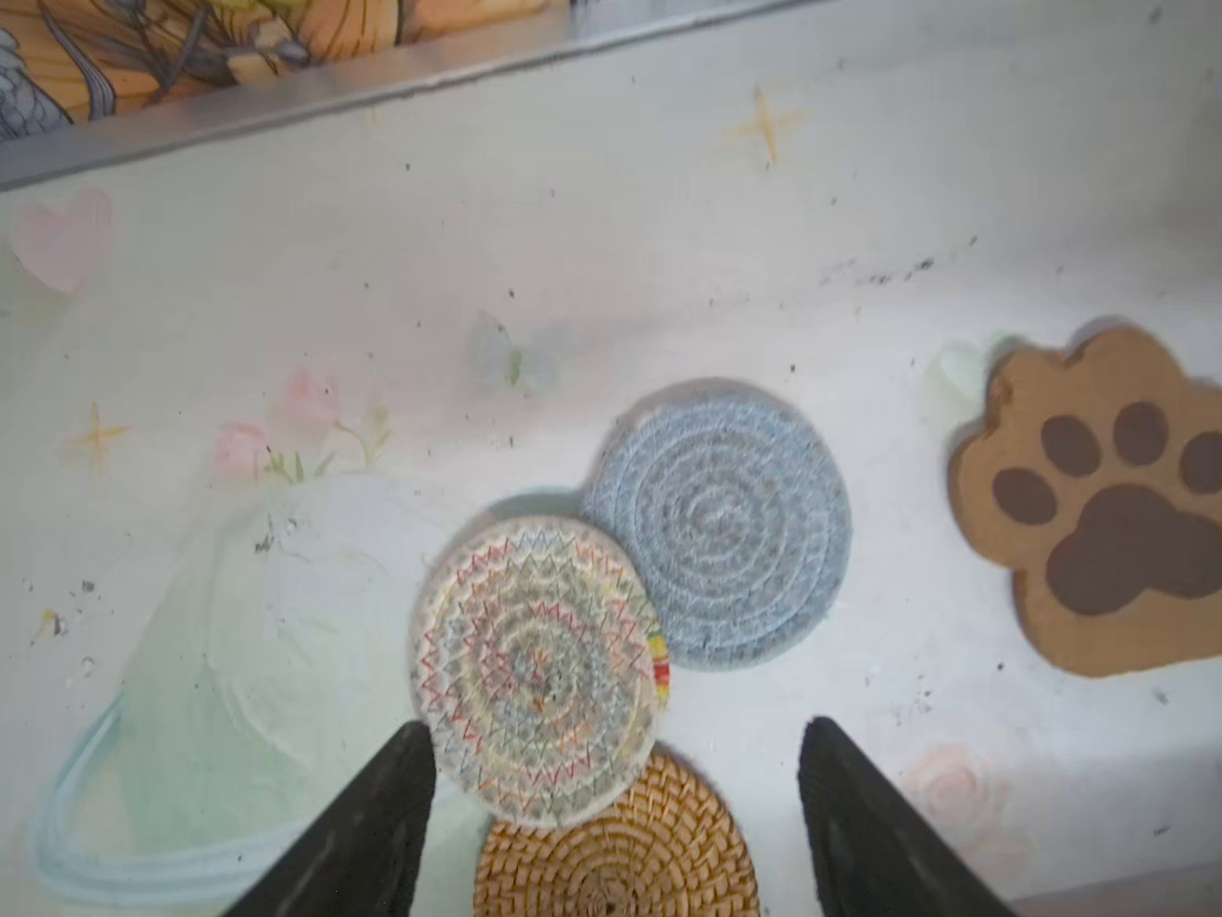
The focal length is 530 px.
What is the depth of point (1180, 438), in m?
0.204
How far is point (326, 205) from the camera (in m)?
0.246
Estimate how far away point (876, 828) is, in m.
0.074
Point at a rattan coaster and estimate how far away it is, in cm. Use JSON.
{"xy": [647, 873], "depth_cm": 20.1}
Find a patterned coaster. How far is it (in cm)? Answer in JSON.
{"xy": [542, 671], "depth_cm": 20.7}
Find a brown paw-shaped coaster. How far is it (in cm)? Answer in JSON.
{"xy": [1117, 472], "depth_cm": 20.4}
